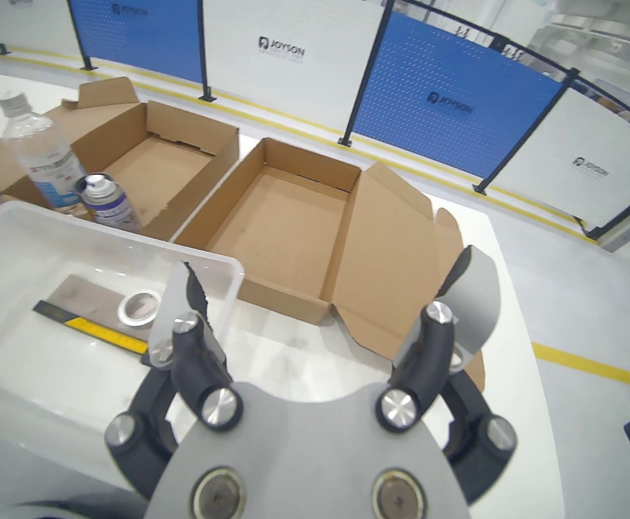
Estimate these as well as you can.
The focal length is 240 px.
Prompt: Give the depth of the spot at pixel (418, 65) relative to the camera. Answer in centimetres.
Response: 176.3

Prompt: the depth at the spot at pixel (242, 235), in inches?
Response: 15.7

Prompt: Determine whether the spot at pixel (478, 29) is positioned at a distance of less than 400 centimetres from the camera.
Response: Yes.

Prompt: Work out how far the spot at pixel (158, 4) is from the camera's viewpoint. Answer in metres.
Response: 1.790

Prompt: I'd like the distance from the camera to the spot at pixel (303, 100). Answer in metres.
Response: 2.163

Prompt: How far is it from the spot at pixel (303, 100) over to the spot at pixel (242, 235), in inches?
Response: 88.2

